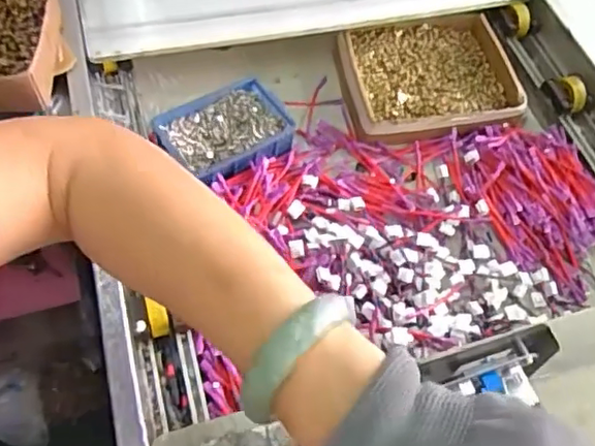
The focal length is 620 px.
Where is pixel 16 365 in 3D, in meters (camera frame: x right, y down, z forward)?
(-0.551, 0.280, 1.230)

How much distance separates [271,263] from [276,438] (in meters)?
0.26

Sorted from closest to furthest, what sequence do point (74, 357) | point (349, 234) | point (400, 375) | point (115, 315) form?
point (400, 375), point (115, 315), point (349, 234), point (74, 357)

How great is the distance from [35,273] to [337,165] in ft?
1.75

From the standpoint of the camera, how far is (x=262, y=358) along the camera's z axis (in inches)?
10.86

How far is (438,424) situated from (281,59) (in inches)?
26.90

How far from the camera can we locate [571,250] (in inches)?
27.53

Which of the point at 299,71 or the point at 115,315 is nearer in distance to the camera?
the point at 115,315

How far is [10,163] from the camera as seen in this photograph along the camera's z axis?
12.21 inches

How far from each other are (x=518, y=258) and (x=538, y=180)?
102mm

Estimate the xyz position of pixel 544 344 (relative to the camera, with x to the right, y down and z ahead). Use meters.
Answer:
(0.151, 0.074, 0.375)

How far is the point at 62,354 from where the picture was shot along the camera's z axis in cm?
123.3

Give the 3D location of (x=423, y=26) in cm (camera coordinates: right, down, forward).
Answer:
(17.7, -27.6, 85.7)

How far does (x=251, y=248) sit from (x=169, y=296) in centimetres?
5.2

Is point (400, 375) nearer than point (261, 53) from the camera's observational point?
Yes

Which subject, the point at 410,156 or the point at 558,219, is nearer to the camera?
the point at 558,219

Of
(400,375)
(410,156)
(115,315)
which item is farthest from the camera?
(410,156)

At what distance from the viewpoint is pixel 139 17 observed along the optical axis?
0.78 m

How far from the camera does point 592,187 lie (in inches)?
28.57

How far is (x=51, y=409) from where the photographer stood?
1.22 metres

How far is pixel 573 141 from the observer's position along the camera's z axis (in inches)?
29.51

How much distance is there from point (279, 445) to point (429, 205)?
1.106 ft

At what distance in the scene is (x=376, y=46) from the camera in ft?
2.76
